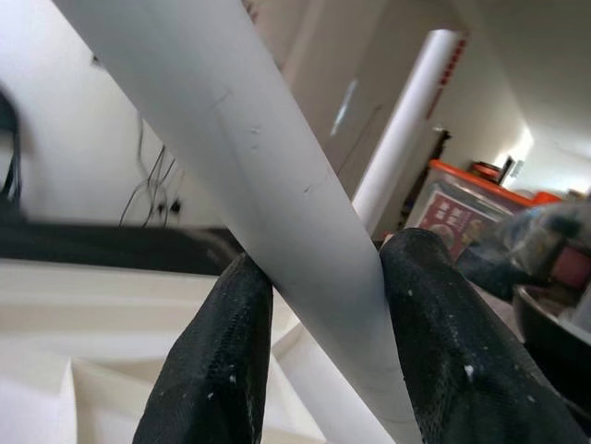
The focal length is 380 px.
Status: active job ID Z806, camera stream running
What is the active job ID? Z806
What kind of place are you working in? It looks like an indoor room with pale walls and assorted household items around.
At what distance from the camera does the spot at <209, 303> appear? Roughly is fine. 7 cm
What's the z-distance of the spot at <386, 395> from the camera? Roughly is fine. 10 cm
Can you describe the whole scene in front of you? Two black gripper fingers are on either side of a smooth white cylinder that slants across the view. Below and behind it is a white structure with raised edges, and some thin dark wires are visible near the pale wall. On the right, there is a clear container with an orange lid near a dark bowl-like object, and another white cylinder stands further back.
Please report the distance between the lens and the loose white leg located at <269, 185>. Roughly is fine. 7 cm
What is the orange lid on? A clear container with a reddish label
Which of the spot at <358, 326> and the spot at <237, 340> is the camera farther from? the spot at <358, 326>
